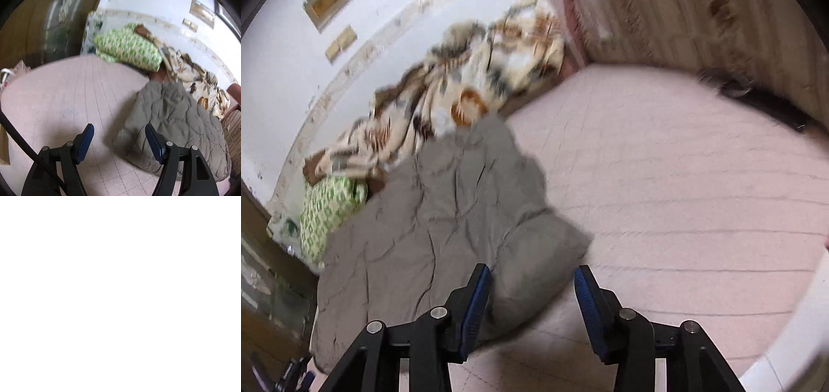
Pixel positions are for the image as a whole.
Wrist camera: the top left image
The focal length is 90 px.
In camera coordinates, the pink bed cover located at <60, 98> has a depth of twenty-three centimetres.
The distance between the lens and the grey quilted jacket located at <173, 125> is seventeen centimetres.
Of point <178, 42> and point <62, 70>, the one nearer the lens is point <62, 70>.
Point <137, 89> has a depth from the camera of forty-three centimetres.
